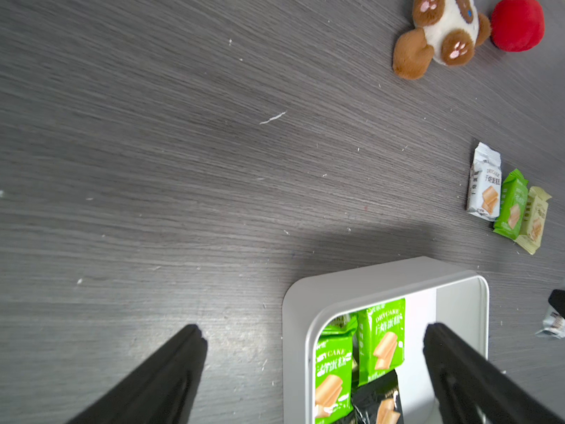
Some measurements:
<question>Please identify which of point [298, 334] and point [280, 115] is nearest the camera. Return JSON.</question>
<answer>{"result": "point [298, 334]"}</answer>
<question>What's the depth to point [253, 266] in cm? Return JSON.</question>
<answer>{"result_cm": 19.0}</answer>
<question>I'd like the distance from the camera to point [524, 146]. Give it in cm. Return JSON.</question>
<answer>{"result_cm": 30.9}</answer>
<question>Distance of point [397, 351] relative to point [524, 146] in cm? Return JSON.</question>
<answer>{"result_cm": 34.4}</answer>
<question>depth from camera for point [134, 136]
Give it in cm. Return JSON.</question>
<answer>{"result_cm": 16.0}</answer>
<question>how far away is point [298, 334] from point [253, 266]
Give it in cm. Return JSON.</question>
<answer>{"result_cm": 5.7}</answer>
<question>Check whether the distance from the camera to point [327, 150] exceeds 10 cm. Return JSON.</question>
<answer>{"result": true}</answer>
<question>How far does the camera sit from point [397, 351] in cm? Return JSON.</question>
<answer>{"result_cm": 20.0}</answer>
